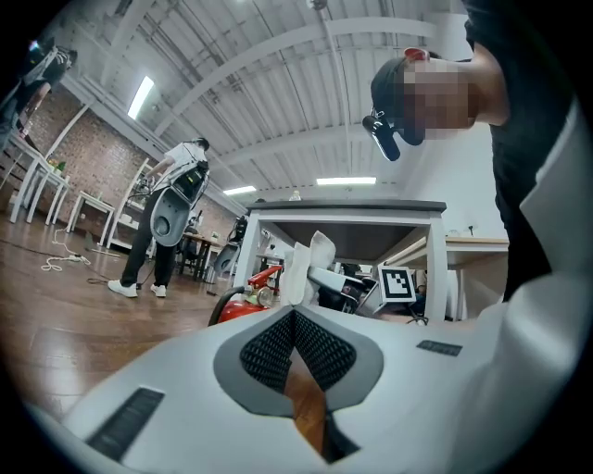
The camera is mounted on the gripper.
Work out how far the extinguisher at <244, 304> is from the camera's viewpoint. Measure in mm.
Roughly 251 mm
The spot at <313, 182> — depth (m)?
Roughly 3.959 m
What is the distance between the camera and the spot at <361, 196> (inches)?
Roughly 146.5 in
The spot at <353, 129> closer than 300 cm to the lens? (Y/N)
Y
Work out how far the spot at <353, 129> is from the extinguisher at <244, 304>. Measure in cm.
Roughly 286.4 cm
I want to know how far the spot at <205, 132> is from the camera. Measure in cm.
Roughly 253.2 cm
